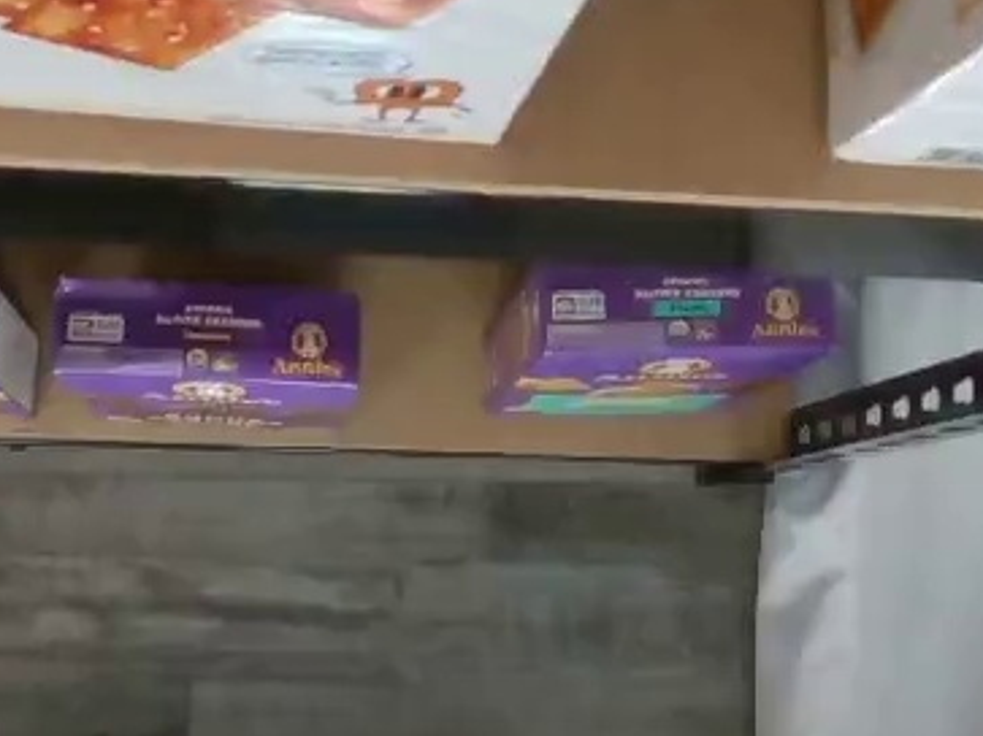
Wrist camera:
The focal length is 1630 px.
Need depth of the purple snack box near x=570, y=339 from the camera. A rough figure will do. about 76 centimetres
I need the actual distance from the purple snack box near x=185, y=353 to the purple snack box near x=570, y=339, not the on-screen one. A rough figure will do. about 18 centimetres
